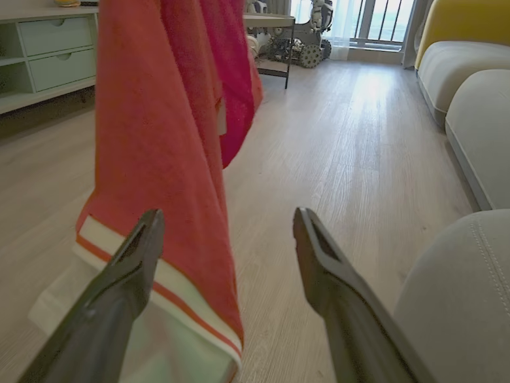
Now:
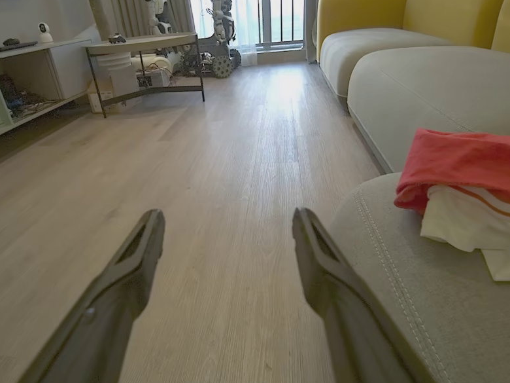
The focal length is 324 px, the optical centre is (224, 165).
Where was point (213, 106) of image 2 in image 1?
[294, 95]
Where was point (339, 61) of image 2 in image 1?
[444, 72]
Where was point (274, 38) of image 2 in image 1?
[372, 35]
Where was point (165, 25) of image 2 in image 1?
[261, 4]
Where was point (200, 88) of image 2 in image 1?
[285, 74]
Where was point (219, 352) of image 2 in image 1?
[270, 342]
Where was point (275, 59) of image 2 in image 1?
[367, 58]
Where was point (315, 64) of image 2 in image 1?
[411, 70]
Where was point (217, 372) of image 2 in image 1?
[266, 360]
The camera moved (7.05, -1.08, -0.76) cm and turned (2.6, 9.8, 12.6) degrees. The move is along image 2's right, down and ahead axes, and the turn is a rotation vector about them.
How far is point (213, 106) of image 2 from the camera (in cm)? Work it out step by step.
In image 1: (294, 95)
Lens distortion: small
Without the rotation = (294, 95) rotated by (-2.6, -9.8, -12.6) degrees = (223, 104)
Disparity in x = 223 - 213 = 10 px
Pixels from centre = 223 - 224 = -1 px
Depth = (focal length × move right - pixels from centre × move ahead) / disparity = (324 × 7.05 - (-1) × (-0.76)) / 10 = (2284.2 - 0.76) / 10 = 2283.44 / 10 = 228.3 cm
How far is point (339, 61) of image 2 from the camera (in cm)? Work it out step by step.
In image 1: (444, 72)
Lens distortion: small
Without the rotation = (444, 72) rotated by (-2.6, -9.8, -12.6) degrees = (348, 60)
Disparity in x = 348 - 339 = 9 px, too small to triangulate
Estimated depth ≈ 181.9 cm
